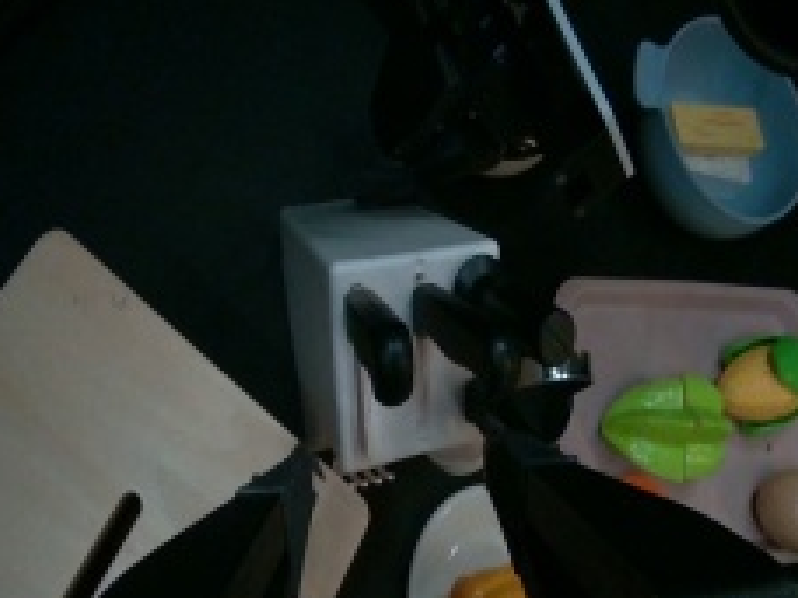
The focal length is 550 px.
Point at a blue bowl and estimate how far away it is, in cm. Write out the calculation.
Position in the image: (701, 64)
Opposite edges: (644, 167), (792, 88)
Span in the image = sqrt((792 - 644)^2 + (167 - 88)^2) = 168 px
Actual span: about 11.5 cm
Depth = focal length * actual span / span in the image = 550 * 11.5 / 168 = 37.6 cm
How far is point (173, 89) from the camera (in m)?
0.34
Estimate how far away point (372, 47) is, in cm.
37.2
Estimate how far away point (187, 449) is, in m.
0.20
